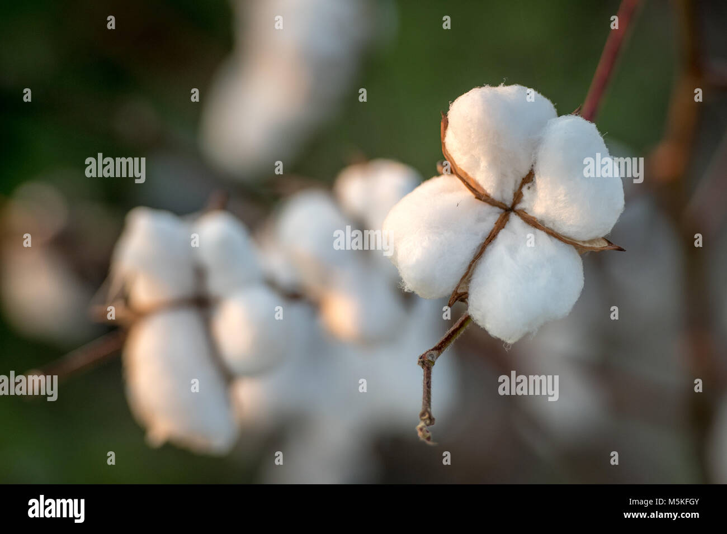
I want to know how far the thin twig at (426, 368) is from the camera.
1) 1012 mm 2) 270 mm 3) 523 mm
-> 2
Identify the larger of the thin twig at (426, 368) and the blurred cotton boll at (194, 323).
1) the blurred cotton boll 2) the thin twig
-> 1
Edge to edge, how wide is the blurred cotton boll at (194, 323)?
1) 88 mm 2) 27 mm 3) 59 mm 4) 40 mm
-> 3
